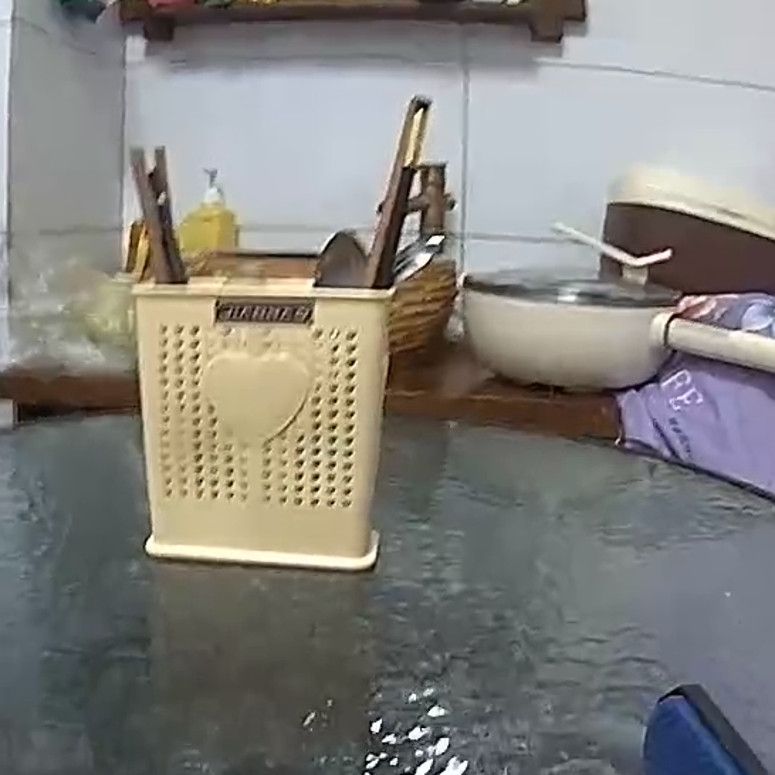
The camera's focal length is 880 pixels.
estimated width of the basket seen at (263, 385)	13.3 cm
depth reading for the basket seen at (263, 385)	47.3 cm
